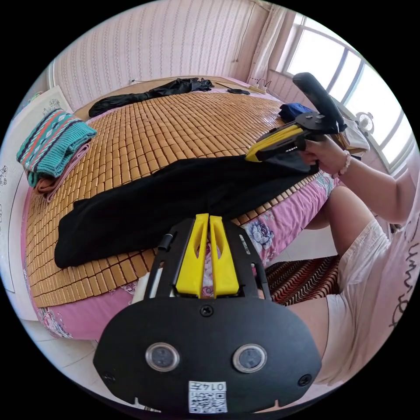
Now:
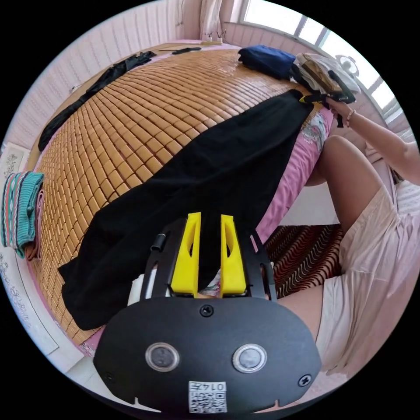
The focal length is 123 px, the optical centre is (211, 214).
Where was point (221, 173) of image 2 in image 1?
[265, 188]
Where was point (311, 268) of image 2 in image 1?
[313, 287]
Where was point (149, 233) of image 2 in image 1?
[209, 209]
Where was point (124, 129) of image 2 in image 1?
[194, 135]
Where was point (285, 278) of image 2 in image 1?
[288, 298]
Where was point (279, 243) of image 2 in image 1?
[282, 274]
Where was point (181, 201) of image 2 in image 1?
[237, 196]
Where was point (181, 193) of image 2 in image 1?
[238, 191]
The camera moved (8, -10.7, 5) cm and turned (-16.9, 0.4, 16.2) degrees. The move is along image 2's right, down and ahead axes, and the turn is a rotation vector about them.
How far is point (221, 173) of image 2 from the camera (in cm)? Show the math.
Same point in image 1: (265, 188)
Lens distortion: small
Corrected for the turn = (265, 188) rotated by (16.9, -0.4, -16.2) degrees = (255, 130)
Parallax in y = 130 − 173 = -43 px
Pixels from centre = 130 − 214 = -84 px
Depth = (focal length × move down − pixels from centre × move ahead) / parallax = (123 × (-10.7) − (-84) × 5) / (-43) = (-1316.1 − (-420)) / (-43) = -896.1 / (-43) = 20.8 cm
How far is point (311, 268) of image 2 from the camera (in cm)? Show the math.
Same point in image 1: (313, 287)
Lens distortion: too large to triangulate
Depth ≈ 26.5 cm
